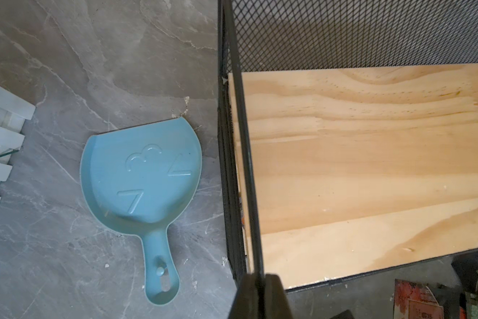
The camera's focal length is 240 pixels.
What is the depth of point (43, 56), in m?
0.32
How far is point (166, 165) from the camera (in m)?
0.32
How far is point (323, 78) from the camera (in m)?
0.20
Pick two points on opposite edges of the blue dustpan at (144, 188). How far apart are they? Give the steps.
Real span ≈ 20.4 cm
Endpoints: (132, 127), (168, 302)
Span in the image = √((168 − 132)² + (302 − 127)²) = 179 px
